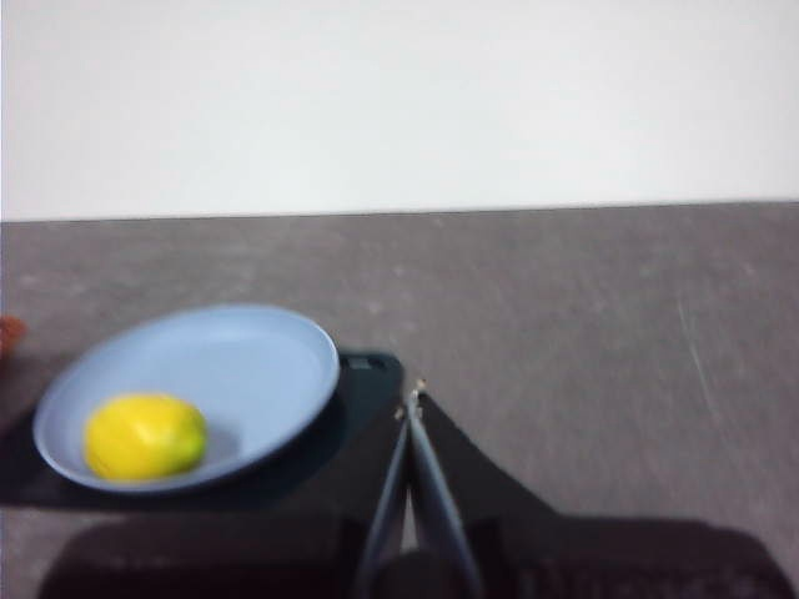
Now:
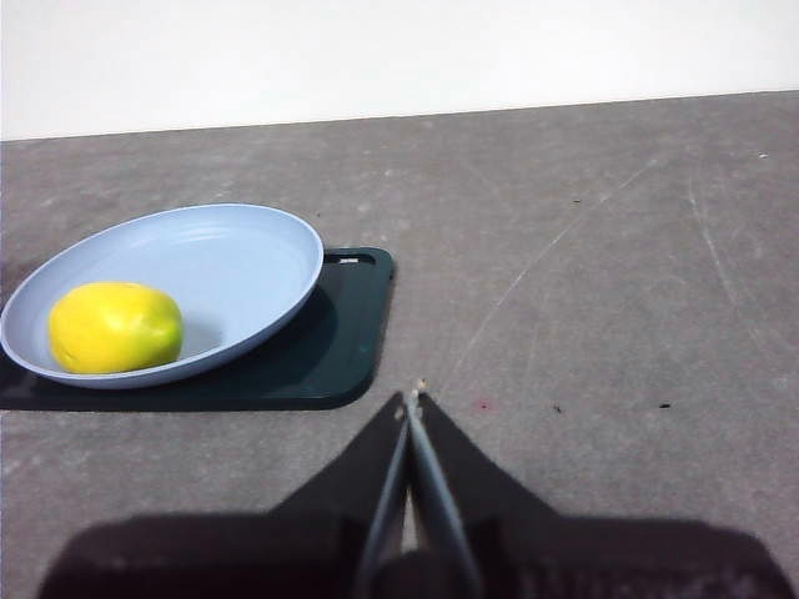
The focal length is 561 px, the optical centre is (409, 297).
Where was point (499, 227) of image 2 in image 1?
[501, 334]
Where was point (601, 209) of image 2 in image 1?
[596, 319]
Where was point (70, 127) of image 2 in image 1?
[102, 212]
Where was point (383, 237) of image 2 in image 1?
[393, 340]
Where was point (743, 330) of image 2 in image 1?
[725, 454]
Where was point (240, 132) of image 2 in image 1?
[261, 222]
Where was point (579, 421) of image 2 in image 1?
hidden
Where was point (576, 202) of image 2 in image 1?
[573, 311]
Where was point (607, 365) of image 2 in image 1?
[598, 485]
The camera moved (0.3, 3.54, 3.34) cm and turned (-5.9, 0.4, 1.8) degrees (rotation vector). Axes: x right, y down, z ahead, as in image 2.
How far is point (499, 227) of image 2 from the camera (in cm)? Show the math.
Same point in image 1: (501, 334)
Lens distortion: small
With the camera's turn undone = (501, 334) rotated by (5.9, -0.4, -1.8) degrees = (497, 273)
Shift in y = 273 − 227 = 46 px
Pixels from centre = 273 − 297 = -24 px
Depth = (focal length × move down − pixels from centre × move ahead) / shift = (561 × 3.54 − (-24) × 3.34) / 46 = (1985.94 − (-80.16)) / 46 = 2066.1 / 46 = 44.9 cm
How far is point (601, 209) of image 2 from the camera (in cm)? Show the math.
Same point in image 1: (596, 319)
Lens distortion: small
With the camera's turn undone = (596, 319) rotated by (5.9, -0.4, -1.8) degrees = (592, 255)
Shift in y = 255 − 209 = 46 px
Pixels from centre = 255 − 297 = -42 px
Depth = (focal length × move down − pixels from centre × move ahead) / shift = (561 × 3.54 − (-42) × 3.34) / 46 = (1985.94 − (-140.28)) / 46 = 2126.22 / 46 = 46.2 cm
